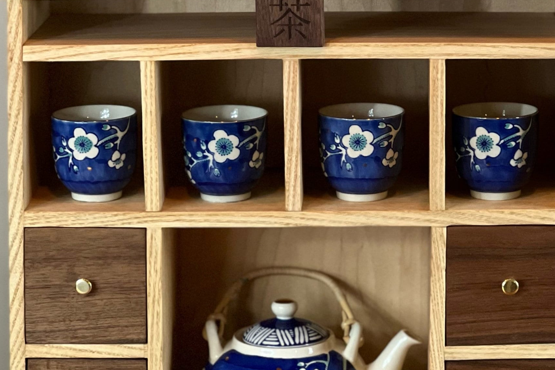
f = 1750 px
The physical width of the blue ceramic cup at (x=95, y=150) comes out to 0.2 feet.
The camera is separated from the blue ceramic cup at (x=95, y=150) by 4.3 feet.
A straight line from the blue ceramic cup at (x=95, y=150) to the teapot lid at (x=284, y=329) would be 0.7 feet long.
